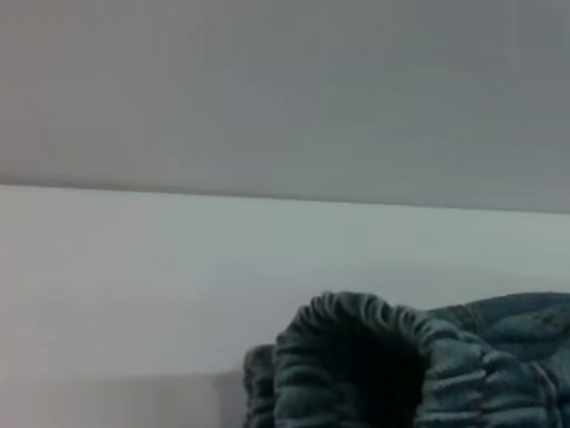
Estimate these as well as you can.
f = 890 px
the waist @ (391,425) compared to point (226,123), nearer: waist @ (391,425)
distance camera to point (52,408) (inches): 10.3
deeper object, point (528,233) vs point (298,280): point (528,233)
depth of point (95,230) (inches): 12.6
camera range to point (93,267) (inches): 12.1
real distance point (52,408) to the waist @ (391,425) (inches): 3.9
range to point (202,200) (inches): 13.7
